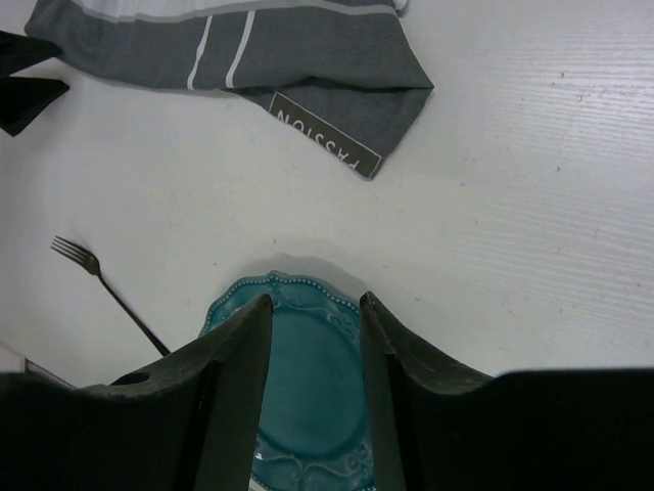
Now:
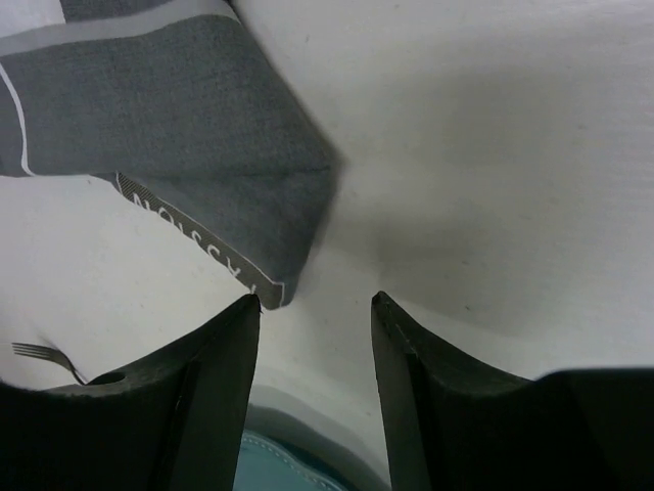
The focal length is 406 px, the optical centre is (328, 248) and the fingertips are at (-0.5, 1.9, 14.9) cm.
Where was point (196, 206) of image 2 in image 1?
[338, 110]
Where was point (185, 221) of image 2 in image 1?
[317, 125]
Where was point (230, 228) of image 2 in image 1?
[357, 122]
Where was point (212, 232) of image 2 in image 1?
[338, 129]
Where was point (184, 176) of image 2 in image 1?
[340, 90]
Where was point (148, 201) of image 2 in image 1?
[290, 114]
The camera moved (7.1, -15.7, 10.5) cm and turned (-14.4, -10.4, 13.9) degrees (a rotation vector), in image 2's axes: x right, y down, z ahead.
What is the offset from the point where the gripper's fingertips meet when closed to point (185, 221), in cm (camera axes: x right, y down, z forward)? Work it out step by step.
In image 1: (317, 125)
Lens distortion: small
Without the rotation = (317, 125) rotated by (14.4, 10.4, -13.9) degrees = (347, -1)
Shift in y = -1 - 221 = -222 px
Pixels from centre = -1 - 248 = -249 px
Depth = (focal length * move down - pixels from centre * move ahead) / shift = (406 * (-15.7) - (-249) * 10.5) / (-222) = (-6374.2 - (-2614.5)) / (-222) = -3759.7 / (-222) = 16.9 cm
Right of the camera = (x - centre x) * depth / focal length = (185 - 328) * 16.9 / 406 = -6.0 cm
Down from the camera = (y - centre y) * depth / focal length = (221 - 248) * 16.9 / 406 = -1.1 cm
Offset = (right, down, depth) - fingertips = (-6.0, -1.1, 16.9) - (-0.5, 1.9, 14.9) = (-5.5, -3.0, 2.0) cm
Between the fingers? no
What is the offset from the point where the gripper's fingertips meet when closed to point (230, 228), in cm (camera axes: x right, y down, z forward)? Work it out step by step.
In image 1: (357, 122)
Lens distortion: small
Without the rotation = (357, 122) rotated by (14.4, 10.4, -13.9) degrees = (391, -20)
Shift in y = -20 - 228 = -248 px
Pixels from centre = -20 - 248 = -268 px
Depth = (focal length * move down - pixels from centre * move ahead) / shift = (406 * (-15.7) - (-268) * 10.5) / (-248) = (-6374.2 - (-2814)) / (-248) = -3560.2 / (-248) = 14.4 cm
Right of the camera = (x - centre x) * depth / focal length = (230 - 328) * 14.4 / 406 = -3.5 cm
Down from the camera = (y - centre y) * depth / focal length = (228 - 248) * 14.4 / 406 = -0.7 cm
Offset = (right, down, depth) - fingertips = (-3.5, -0.7, 14.4) - (-0.5, 1.9, 14.9) = (-3.0, -2.6, -0.5) cm
Between the fingers? no
